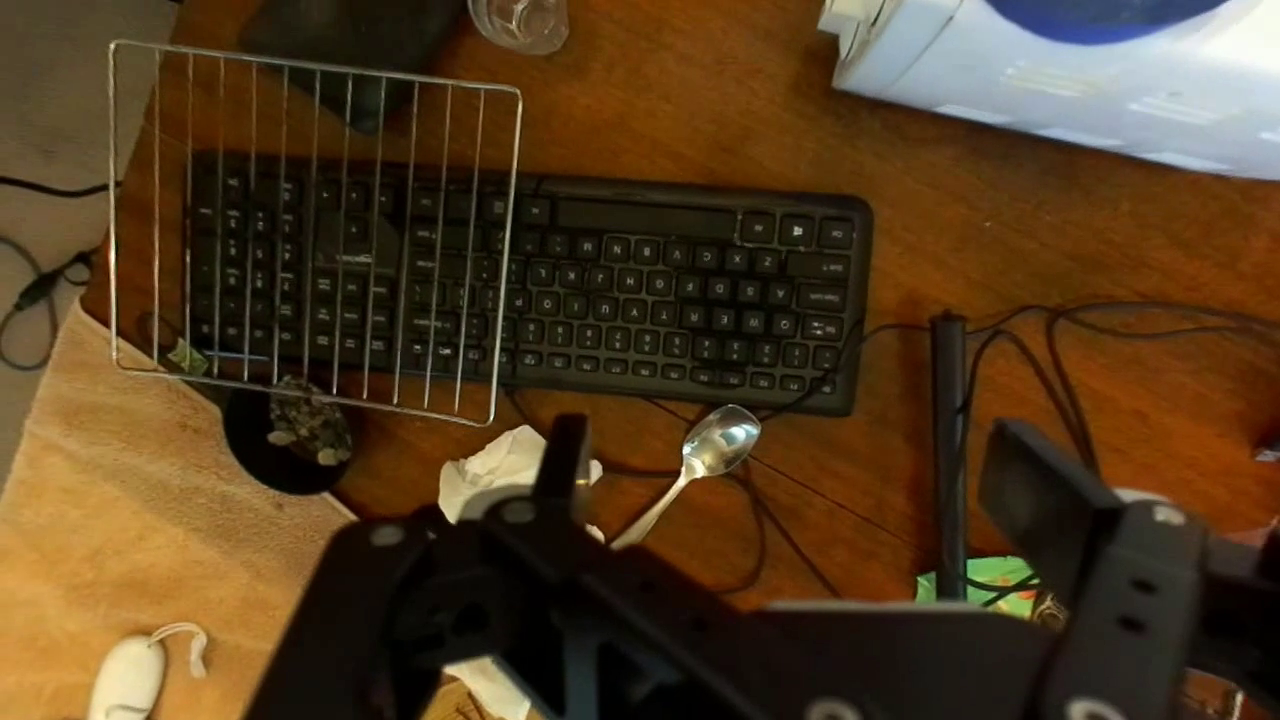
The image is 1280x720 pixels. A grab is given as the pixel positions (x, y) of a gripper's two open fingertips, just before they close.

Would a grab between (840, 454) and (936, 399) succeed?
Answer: No

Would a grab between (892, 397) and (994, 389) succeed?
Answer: Yes

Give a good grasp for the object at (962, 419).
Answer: [[889, 452], [984, 439]]

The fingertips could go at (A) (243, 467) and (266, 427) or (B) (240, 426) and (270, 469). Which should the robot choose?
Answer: A

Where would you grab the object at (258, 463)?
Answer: [[248, 486], [293, 439]]

